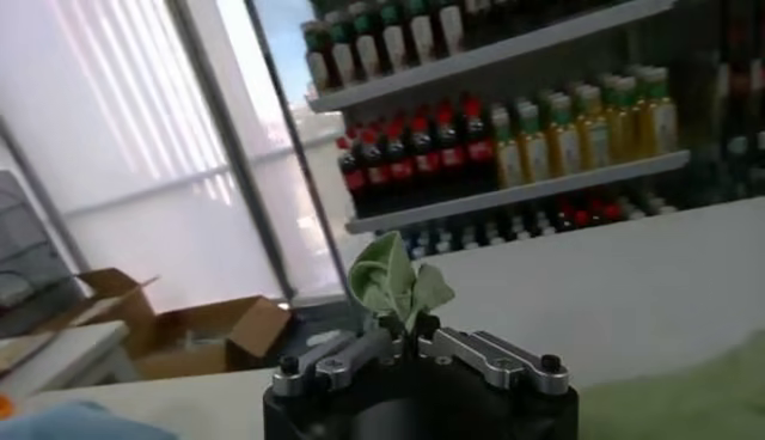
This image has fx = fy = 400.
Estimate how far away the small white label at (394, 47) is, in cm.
94.5
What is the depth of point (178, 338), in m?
2.17
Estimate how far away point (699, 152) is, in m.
0.90
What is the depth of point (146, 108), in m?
1.93
